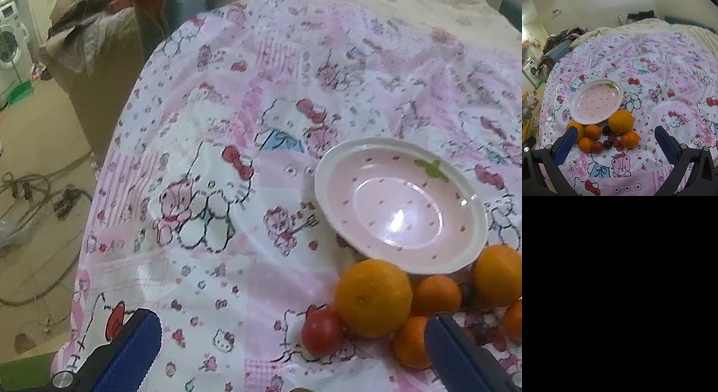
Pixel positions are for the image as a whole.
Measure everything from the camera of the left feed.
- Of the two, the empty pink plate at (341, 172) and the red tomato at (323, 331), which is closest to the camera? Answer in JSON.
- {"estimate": "red tomato"}
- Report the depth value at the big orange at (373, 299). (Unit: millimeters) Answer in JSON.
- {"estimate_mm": 218}
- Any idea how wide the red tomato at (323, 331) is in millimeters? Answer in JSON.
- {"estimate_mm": 33}
